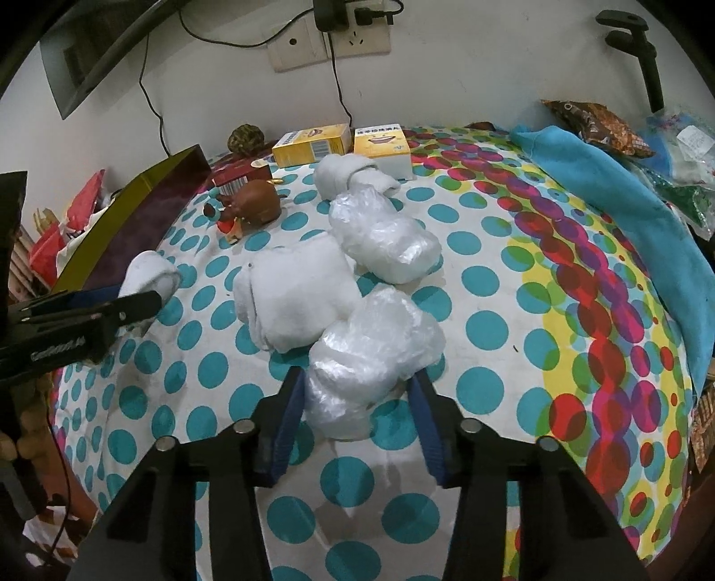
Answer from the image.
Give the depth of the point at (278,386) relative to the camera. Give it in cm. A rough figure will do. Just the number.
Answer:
14
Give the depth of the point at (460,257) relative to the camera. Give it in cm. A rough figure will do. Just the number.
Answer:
17
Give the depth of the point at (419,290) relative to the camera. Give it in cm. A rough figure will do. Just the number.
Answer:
16
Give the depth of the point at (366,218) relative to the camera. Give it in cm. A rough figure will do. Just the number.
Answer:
15
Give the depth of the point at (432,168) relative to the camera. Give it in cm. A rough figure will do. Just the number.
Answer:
24
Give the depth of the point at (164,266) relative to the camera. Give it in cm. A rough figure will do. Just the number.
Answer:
17
